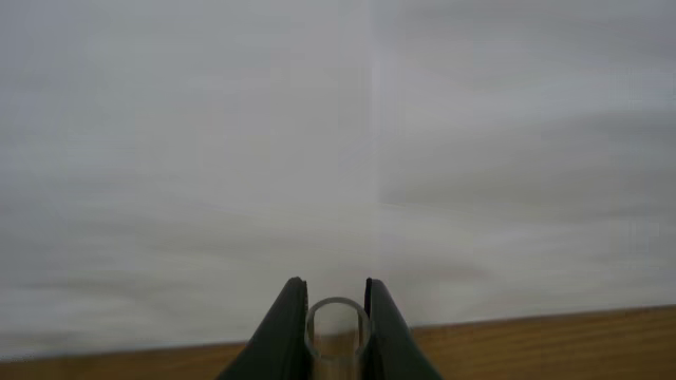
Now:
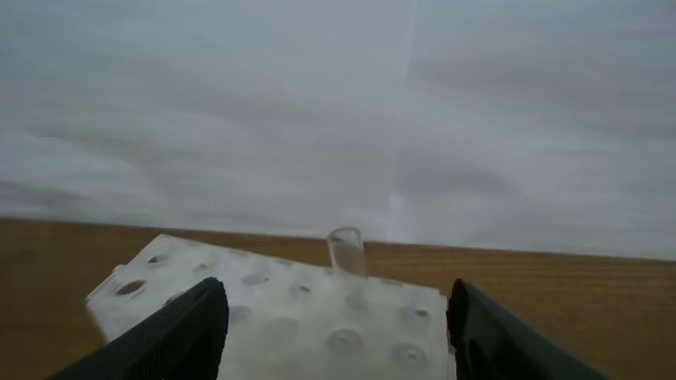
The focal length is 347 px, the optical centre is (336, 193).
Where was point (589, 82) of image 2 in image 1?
[541, 182]
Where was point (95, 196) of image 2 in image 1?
[96, 330]
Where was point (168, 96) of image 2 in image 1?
[157, 241]
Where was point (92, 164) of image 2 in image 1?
[89, 304]
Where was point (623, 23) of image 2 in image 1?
[559, 135]
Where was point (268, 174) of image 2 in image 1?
[263, 292]
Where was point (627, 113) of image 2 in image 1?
[578, 200]
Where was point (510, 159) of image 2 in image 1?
[483, 251]
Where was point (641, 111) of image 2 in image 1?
[589, 197]
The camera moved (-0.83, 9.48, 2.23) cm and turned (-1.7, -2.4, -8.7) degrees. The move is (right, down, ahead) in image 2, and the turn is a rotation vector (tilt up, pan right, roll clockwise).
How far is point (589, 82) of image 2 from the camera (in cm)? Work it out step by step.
Match in image 1: (541, 182)
Lens distortion: small
Corrected for the turn = (541, 182) rotated by (1.7, 2.4, 8.7) degrees = (561, 204)
Parallax in y = 204 - 82 = 122 px
Pixels from centre = 204 - 193 = 11 px
Depth = (focal length × move down - pixels from centre × move ahead) / parallax = (347 × 9.48 - 11 × 2.23) / 122 = (3289.56 - 24.53) / 122 = 3265.03 / 122 = 26.8 cm
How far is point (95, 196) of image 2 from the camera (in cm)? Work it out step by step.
Match in image 1: (96, 330)
Lens distortion: small
Corrected for the turn = (96, 330) rotated by (1.7, 2.4, 8.7) degrees = (103, 279)
Parallax in y = 279 - 196 = 83 px
Pixels from centre = 279 - 193 = 86 px
Depth = (focal length × move down - pixels from centre × move ahead) / parallax = (347 × 9.48 - 86 × 2.23) / 83 = (3289.56 - 191.78) / 83 = 3097.78 / 83 = 37.3 cm
